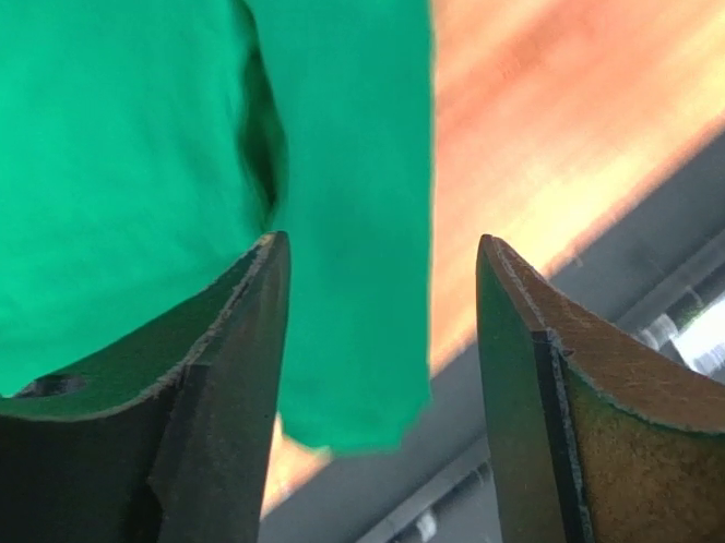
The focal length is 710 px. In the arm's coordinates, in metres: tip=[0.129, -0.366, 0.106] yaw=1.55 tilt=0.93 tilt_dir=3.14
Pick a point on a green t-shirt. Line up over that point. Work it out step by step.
Green t-shirt: at (84, 77)
Where the gripper would land: (391, 241)
Gap right in the image ~ -0.102 m
Gap up in the image ~ 0.052 m
Image right, in the arm's axes = (cos(yaw), sin(yaw)) = (cos(1.55), sin(1.55)) = (0.021, 1.000)
Image up, in the arm's axes = (-sin(yaw), cos(yaw)) = (-1.000, 0.021)
Move = gap right * image right + gap up * image up = -0.102 * (0.021, 1.000) + 0.052 * (-1.000, 0.021) = (-0.054, -0.101) m
Goal = tip + move = (0.129, -0.366) + (-0.054, -0.101) = (0.075, -0.467) m
Distance to move = sqrt((-0.054)**2 + (-0.101)**2) = 0.115 m
Lined up to begin with (within 0.02 m)? 0.115 >= 0.02, so no
